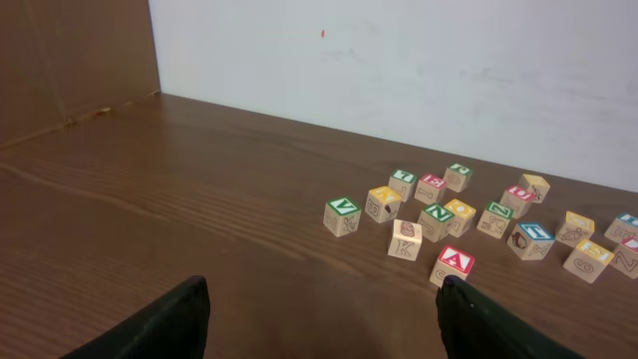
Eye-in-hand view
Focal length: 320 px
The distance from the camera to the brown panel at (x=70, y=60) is 51.0 centimeters.
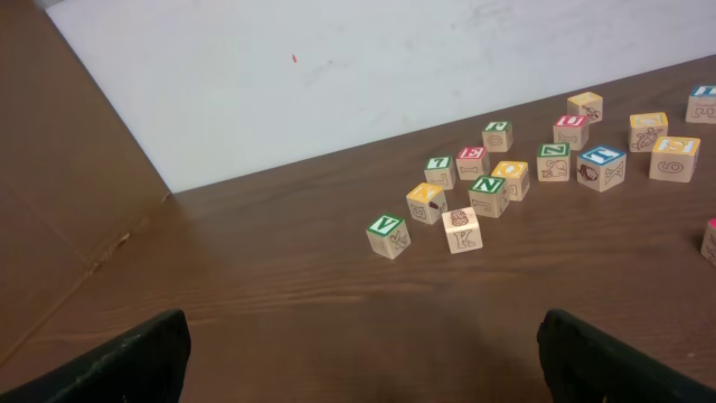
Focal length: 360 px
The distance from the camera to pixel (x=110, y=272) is 53.7 centimeters.
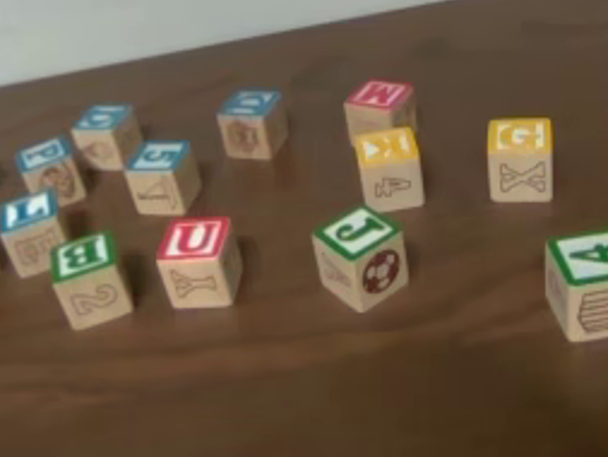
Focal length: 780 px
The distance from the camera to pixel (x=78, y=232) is 43.7 centimeters.
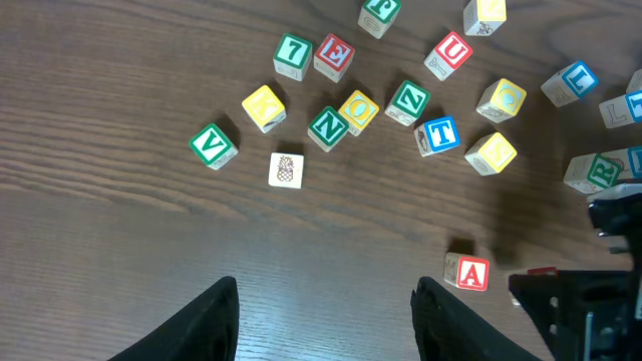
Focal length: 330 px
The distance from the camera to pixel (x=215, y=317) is 7.8 centimeters.
